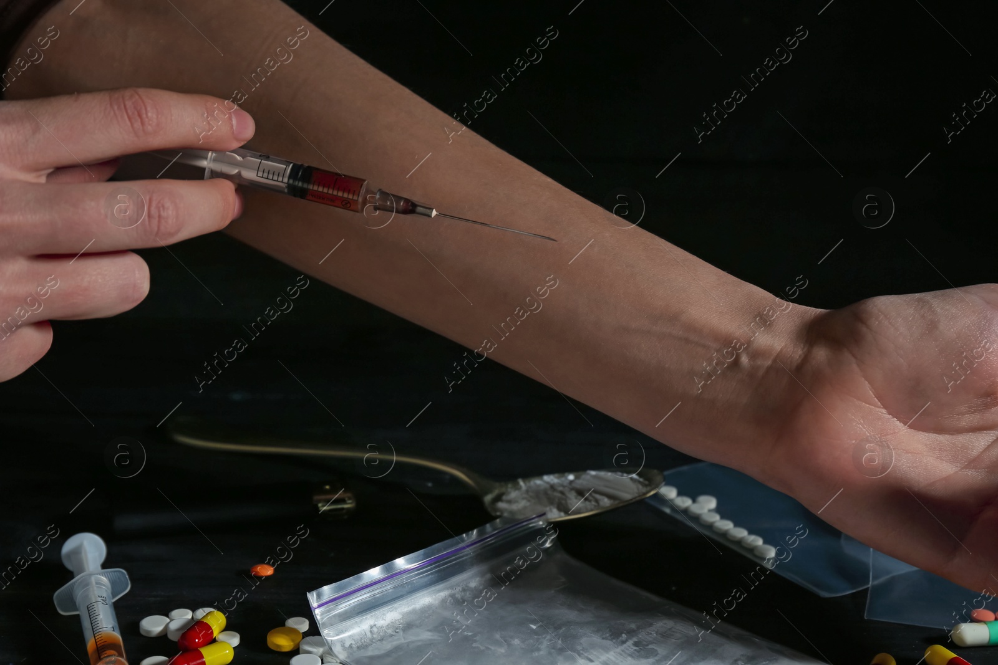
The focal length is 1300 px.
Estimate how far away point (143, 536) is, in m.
0.407
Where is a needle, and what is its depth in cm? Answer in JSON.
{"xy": [495, 226], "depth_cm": 38.5}
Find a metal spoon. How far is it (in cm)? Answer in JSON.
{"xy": [491, 493], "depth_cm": 44.2}
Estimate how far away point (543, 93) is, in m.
0.555
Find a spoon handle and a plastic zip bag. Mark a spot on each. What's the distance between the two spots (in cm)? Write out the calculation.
Spoon handle: pixel (289, 447), depth ≈ 47.0 cm
Plastic zip bag: pixel (776, 528), depth ≈ 43.1 cm
Difference across the image ≈ 17.0 cm
Depth difference = 47.0 - 43.1 = 3.9 cm
Straight-line distance = sqrt(difference across the image^2 + depth difference^2) = sqrt(17.0^2 + 3.9^2) = 17.4 cm
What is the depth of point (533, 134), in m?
0.564
